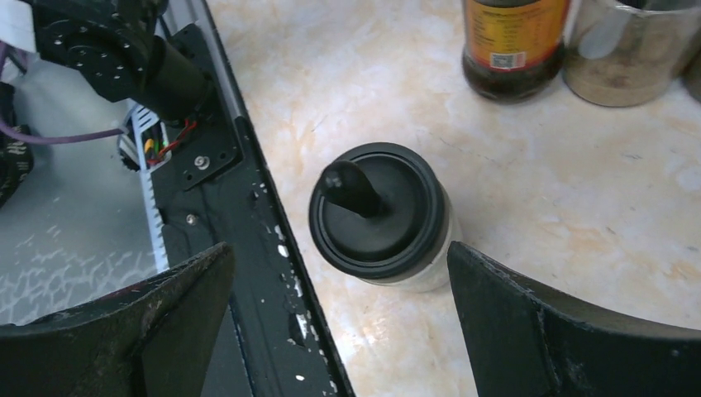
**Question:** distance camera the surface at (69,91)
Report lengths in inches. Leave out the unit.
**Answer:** 18.7

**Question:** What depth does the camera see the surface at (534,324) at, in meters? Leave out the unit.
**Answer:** 0.082

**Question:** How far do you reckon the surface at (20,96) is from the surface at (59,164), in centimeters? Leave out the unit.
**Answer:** 19.2

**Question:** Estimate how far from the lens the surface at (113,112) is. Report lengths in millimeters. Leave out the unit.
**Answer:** 426

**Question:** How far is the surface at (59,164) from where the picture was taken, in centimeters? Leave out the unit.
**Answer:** 43.5

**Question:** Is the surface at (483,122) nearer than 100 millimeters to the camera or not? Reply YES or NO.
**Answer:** NO.

